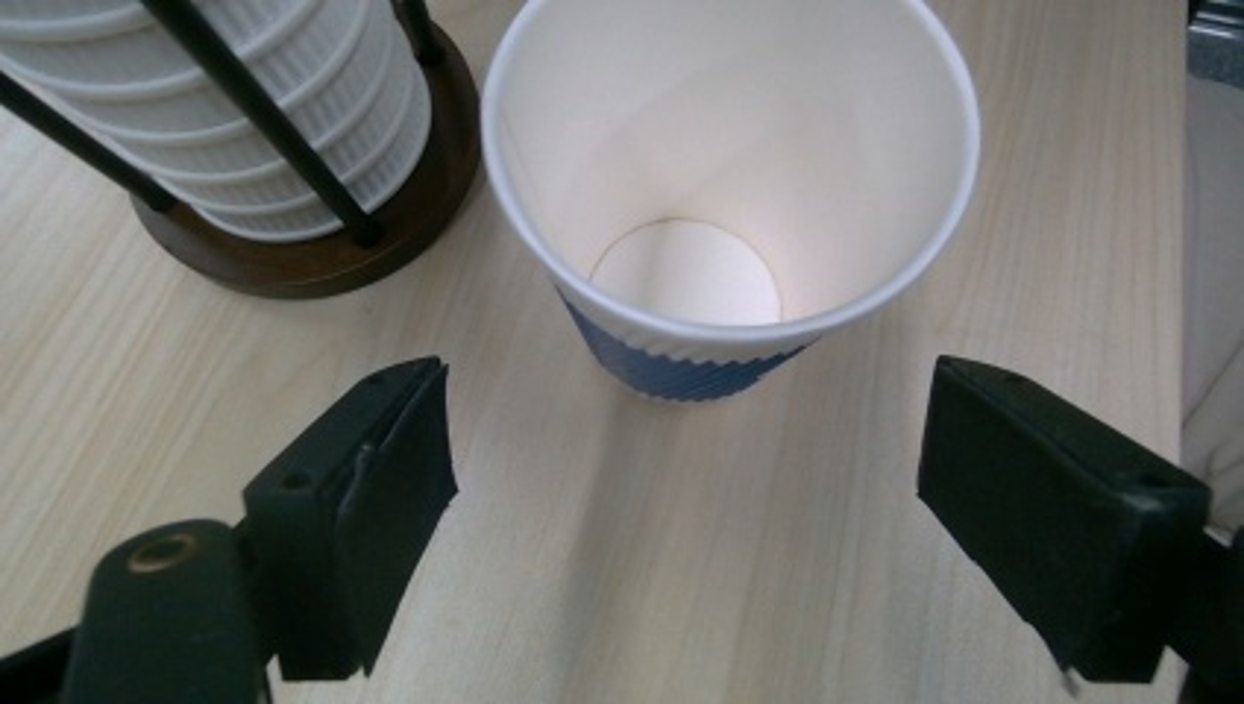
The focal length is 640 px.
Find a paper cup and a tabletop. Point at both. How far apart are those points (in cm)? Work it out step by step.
Paper cup: at (729, 189), depth ~ 17.3 cm
Tabletop: at (177, 409), depth ~ 17.9 cm
Offset across the image ~ 16.6 cm
Depth offset = 17.9 - 17.3 = 0.6 cm
Total distance = sqrt(offset across the image**2 + depth offset**2) = sqrt(16.6**2 + 0.6**2) = 16.6 cm
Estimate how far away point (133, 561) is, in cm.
6.1
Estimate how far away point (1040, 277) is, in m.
0.192
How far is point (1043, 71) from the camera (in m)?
0.218
